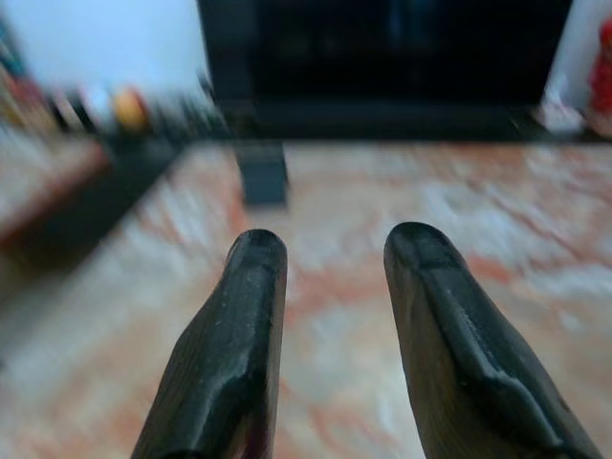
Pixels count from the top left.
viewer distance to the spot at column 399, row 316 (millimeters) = 91
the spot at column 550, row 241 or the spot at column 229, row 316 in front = spot at column 229, row 316
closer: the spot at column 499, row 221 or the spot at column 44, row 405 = spot at column 44, row 405
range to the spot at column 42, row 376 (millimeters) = 347
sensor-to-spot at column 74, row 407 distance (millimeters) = 319
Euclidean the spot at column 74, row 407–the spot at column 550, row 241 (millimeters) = 526
